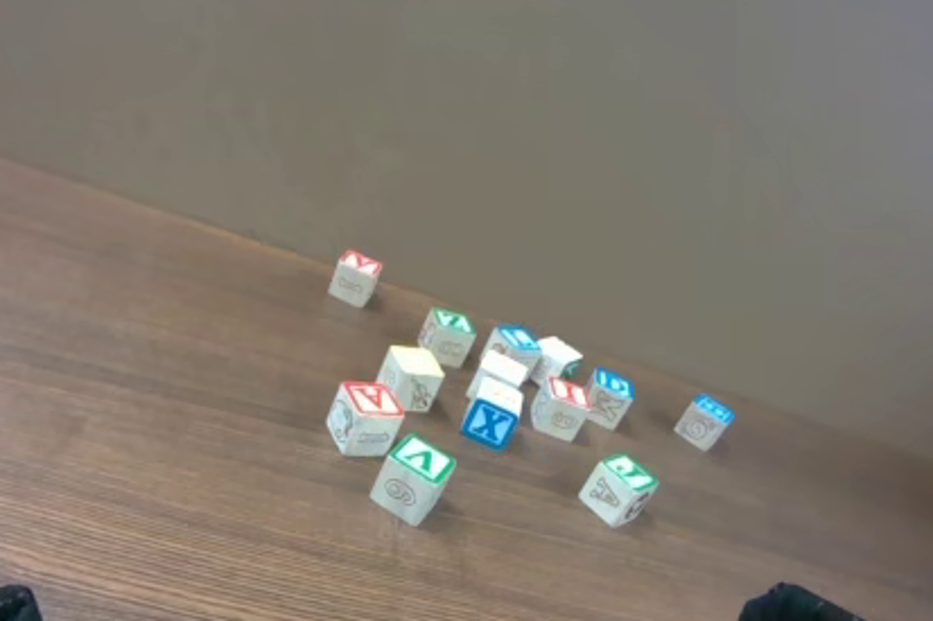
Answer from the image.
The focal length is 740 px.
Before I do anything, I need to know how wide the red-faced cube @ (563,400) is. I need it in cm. 4 centimeters
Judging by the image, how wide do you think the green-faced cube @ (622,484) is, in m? 0.04 meters
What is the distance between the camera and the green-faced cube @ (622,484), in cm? 44 centimeters
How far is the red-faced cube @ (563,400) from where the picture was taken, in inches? 20 inches
